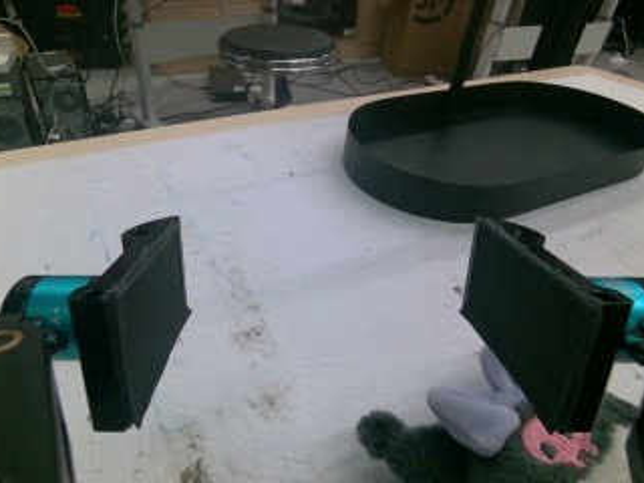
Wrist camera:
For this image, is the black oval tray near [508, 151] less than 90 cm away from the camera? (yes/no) Yes
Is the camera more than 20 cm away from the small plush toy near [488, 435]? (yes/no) No
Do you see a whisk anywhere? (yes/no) No
